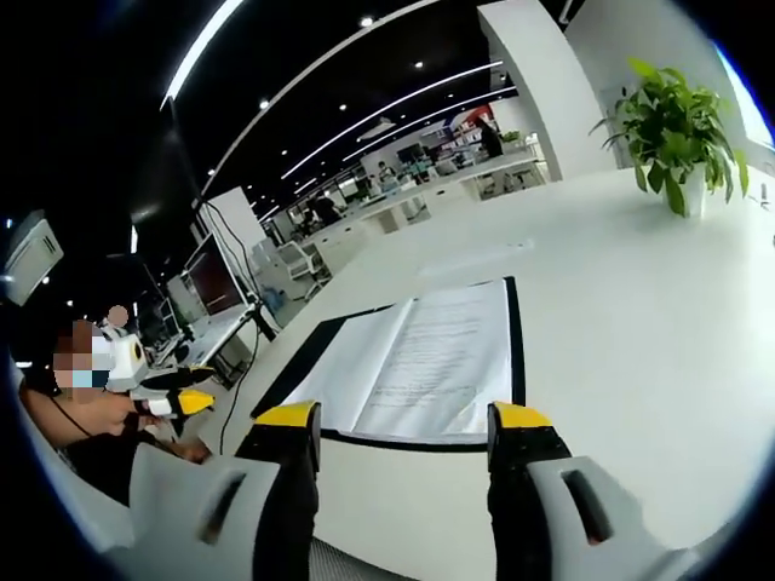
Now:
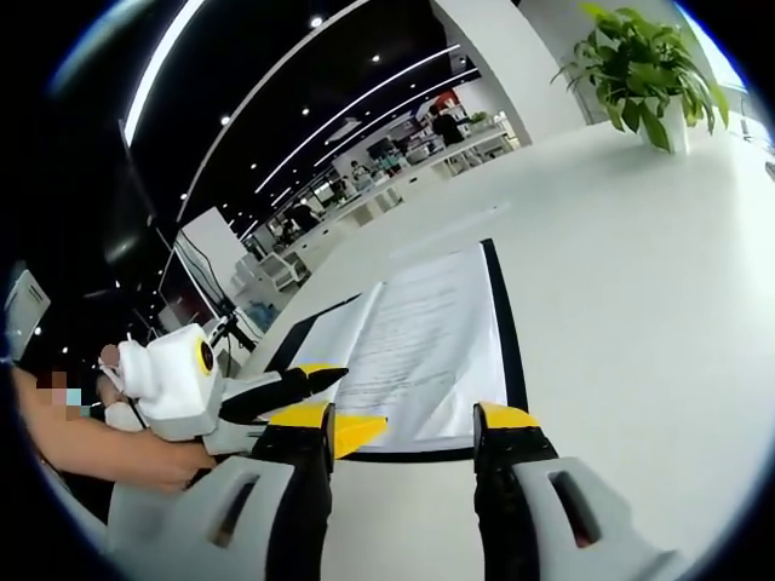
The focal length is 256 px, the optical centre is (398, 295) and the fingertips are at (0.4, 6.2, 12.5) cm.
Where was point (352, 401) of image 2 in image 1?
[388, 400]
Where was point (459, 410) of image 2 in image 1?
[477, 415]
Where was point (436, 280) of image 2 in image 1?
[463, 307]
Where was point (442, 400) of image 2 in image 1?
[465, 407]
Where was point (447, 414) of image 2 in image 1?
[468, 417]
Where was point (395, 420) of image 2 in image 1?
[425, 418]
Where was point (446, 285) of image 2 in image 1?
[472, 314]
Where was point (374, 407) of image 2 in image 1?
[408, 406]
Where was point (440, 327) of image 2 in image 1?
[465, 350]
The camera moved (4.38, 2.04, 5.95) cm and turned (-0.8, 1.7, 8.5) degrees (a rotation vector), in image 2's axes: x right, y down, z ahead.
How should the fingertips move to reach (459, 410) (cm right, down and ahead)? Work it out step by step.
Match in image 1: (477, 415)
Lens distortion: too large to triangulate
Estimated depth ≈ 16.8 cm
Right of the camera ≈ 4.4 cm
Down from the camera ≈ 8.3 cm
From the fingertips = (right, down, depth) − fingertips = (4.4, 8.3, 16.8) − (0.4, 6.2, 12.5) = (4.0, 2.1, 4.3) cm
Between the fingers? no
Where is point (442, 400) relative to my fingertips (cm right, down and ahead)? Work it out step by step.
Match in image 1: (465, 407)
Lens distortion: too large to triangulate
Estimated depth ≈ 18.6 cm
Right of the camera ≈ 3.5 cm
Down from the camera ≈ 8.2 cm
From the fingertips = (right, down, depth) − fingertips = (3.5, 8.2, 18.6) − (0.4, 6.2, 12.5) = (3.1, 2.0, 6.1) cm
Between the fingers? no
